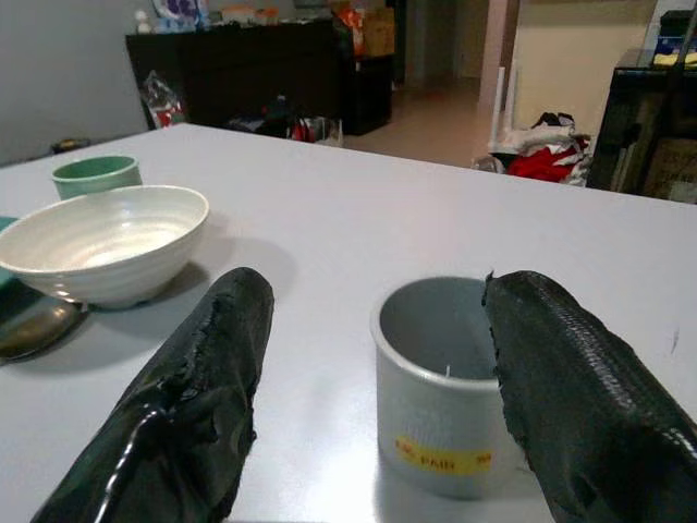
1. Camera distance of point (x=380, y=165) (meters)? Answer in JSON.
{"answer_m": 0.663}
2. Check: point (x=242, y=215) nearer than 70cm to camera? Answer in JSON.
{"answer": true}
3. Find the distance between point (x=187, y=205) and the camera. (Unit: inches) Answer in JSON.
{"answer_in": 16.0}
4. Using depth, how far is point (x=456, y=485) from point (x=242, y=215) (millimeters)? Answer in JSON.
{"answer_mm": 381}
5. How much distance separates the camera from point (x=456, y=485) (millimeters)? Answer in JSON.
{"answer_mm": 207}
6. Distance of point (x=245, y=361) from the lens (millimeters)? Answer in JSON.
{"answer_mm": 76}
